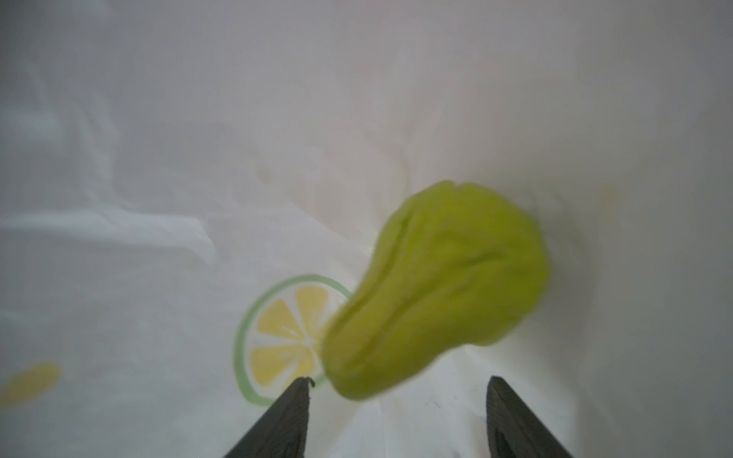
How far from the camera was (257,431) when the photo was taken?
66mm

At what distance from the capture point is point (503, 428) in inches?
3.06

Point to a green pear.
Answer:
(444, 285)

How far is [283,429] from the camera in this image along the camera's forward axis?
0.072 metres

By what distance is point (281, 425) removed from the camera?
0.071 m
